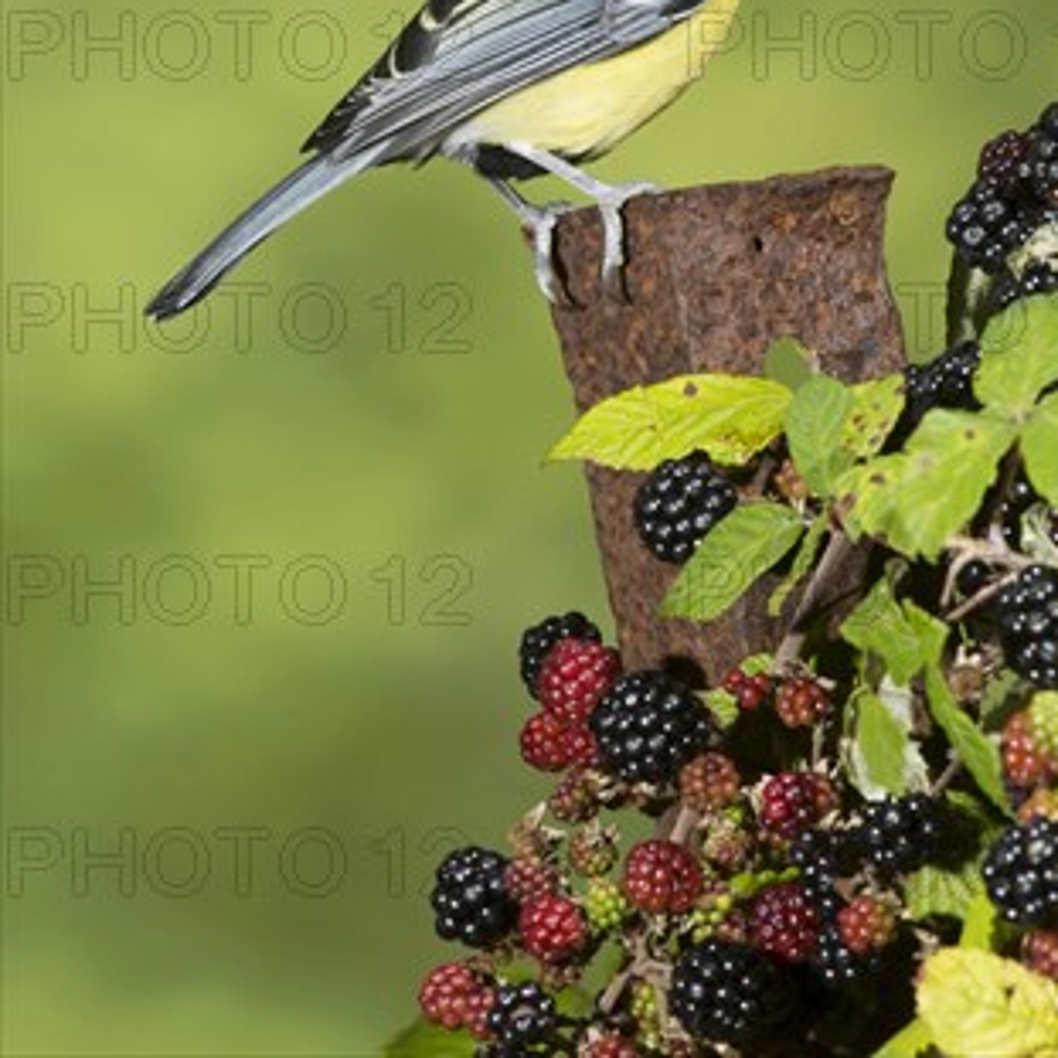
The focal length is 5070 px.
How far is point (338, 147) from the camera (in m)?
1.163
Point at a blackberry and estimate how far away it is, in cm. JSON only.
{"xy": [1042, 631], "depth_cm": 83.4}
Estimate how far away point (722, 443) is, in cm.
90.6
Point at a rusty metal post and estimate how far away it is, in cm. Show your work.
Location: (719, 324)
Endpoints: (624, 658), (780, 175)
Size in the image = sqrt((780 - 624)^2 + (658 - 175)^2) = 508 px
Real size: about 9.3 cm
Distance from the camera = focal length * real size / size in the image = 5070 * 9.3 / 508 = 92.8 cm
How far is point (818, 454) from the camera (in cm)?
87.5
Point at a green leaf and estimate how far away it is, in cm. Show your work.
Location: (678, 423)
Endpoints: (549, 454), (787, 406)
Size in the image = sqrt((787 - 549)^2 + (454 - 406)^2) = 243 px
Real size: about 4.3 cm
Distance from the camera = focal length * real size / size in the image = 5070 * 4.3 / 243 = 89.7 cm
